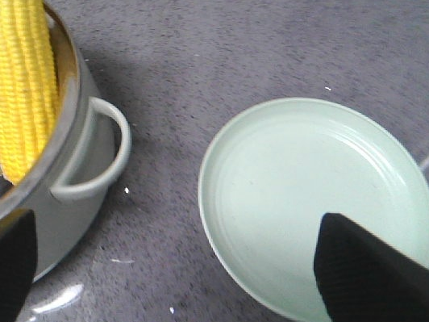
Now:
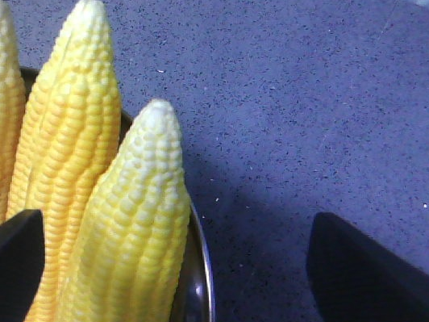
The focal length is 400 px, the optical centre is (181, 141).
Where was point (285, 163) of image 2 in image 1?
[144, 32]
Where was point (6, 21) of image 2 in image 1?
out of view
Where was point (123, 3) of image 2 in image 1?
out of view
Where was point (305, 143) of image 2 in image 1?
[154, 16]
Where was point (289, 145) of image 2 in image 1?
[143, 21]
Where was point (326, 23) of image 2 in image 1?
out of view
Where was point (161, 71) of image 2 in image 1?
hidden
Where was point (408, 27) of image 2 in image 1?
out of view
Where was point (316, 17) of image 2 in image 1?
out of view
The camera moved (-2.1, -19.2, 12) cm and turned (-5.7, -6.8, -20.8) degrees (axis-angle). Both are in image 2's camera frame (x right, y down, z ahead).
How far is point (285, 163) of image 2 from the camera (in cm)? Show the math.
Same point in image 1: (144, 32)
Lens distortion: small
Corrected for the turn = (144, 32) rotated by (5.7, 6.8, 20.8) degrees = (240, -9)
Disparity in y = -9 - 163 = -172 px
Pixels from centre = -9 - 141 = -150 px
Depth = (focal length * move down - pixels from centre * move ahead) / disparity = (400 * (-19.2) - (-150) * 12) / (-172) = (-7680 - (-1800)) / (-172) = -5880 / (-172) = 34.2 cm
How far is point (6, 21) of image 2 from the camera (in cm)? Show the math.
Same point in image 1: out of view, so can't triangulate
Estimated depth ≈ 18.7 cm
